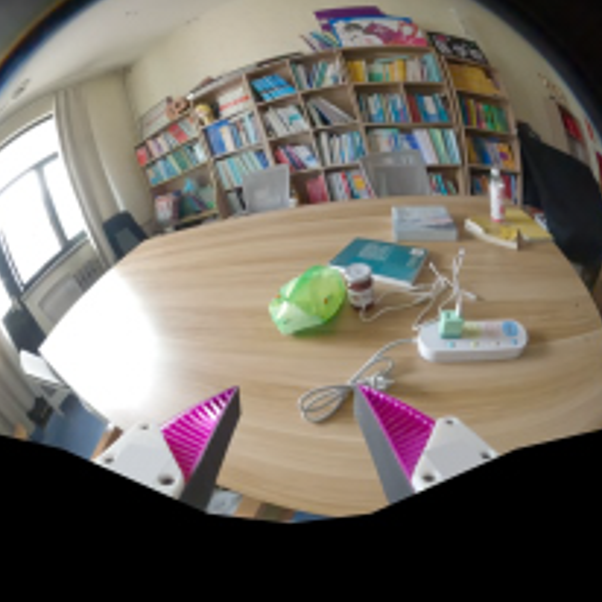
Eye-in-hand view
is the white power strip near (471,337) further away than 620 millimetres from cam
Answer: No.
Next, the distance between the charger near (454,319) and the blue book near (387,261).
Answer: The charger near (454,319) and the blue book near (387,261) sit about 299 millimetres from each other.
Quick one: the round wooden table near (182,317) or the charger near (454,319), which is farther out from the camera?
Answer: Checking the charger near (454,319) against the round wooden table near (182,317), the farther from the camera turns out to be the round wooden table.
